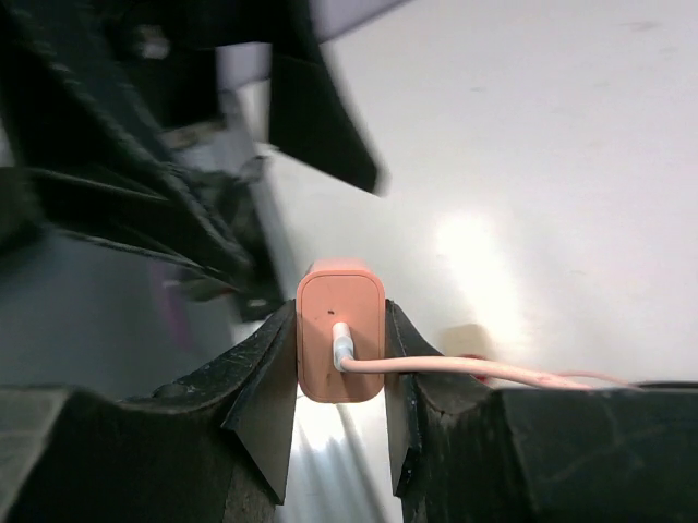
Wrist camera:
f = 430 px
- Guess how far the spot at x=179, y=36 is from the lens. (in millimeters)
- 180 mm
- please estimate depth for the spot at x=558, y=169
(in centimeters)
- 49.7 cm
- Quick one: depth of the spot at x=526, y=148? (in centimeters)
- 51.8 cm
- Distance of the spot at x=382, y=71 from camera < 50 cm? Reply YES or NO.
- NO
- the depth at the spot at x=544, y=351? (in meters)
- 0.429 m
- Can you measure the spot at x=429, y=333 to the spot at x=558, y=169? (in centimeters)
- 24.5 cm
